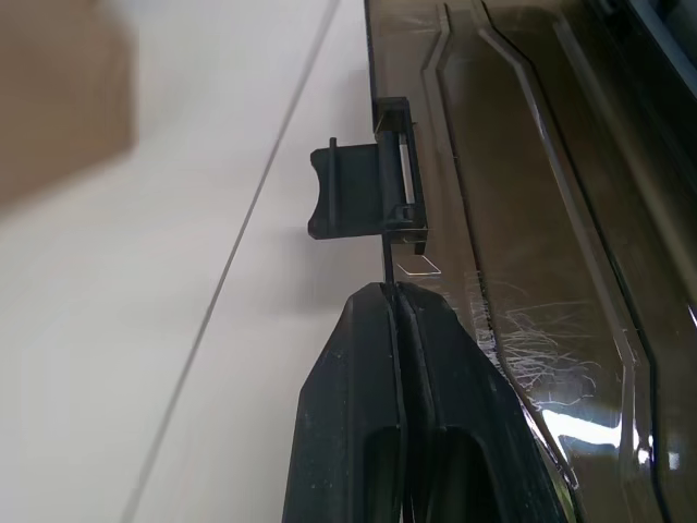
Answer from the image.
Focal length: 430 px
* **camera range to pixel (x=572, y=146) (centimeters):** 12.6
